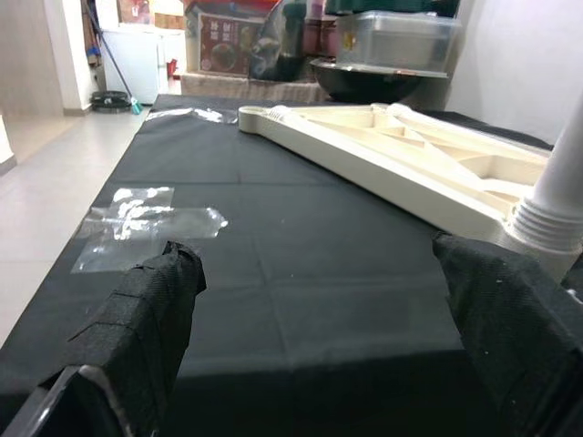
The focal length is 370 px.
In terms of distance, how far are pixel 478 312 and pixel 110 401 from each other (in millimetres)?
75

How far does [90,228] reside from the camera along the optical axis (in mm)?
310

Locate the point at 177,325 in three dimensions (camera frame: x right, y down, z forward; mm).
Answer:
(-29, 25, 86)

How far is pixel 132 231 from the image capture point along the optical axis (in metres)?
0.313

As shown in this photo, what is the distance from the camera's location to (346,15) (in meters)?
1.132

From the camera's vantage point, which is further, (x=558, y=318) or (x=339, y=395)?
(x=339, y=395)

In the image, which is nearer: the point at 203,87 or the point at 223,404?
the point at 223,404

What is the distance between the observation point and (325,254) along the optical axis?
0.313 m

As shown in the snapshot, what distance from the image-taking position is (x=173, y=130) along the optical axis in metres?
0.615

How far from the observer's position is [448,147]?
0.585m

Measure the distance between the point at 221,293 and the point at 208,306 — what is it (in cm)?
1.6

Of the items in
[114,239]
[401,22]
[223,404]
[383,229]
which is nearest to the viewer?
[223,404]

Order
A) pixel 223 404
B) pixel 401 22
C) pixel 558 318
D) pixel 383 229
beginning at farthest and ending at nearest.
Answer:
1. pixel 401 22
2. pixel 383 229
3. pixel 223 404
4. pixel 558 318

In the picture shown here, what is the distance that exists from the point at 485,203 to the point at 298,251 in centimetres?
19.9

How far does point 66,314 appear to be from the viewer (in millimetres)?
216

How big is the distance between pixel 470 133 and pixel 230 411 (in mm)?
616

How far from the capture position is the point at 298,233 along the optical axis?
13.52 inches

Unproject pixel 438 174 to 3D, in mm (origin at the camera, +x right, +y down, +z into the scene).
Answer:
(150, -48, 411)

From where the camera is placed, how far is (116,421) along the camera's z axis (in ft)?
0.206

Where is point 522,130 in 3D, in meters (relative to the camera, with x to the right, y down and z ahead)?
(0.525, -0.209, 0.893)

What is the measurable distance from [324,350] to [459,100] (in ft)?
3.524

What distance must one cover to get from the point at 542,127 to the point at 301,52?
0.893 m

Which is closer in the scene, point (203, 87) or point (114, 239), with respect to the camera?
point (114, 239)
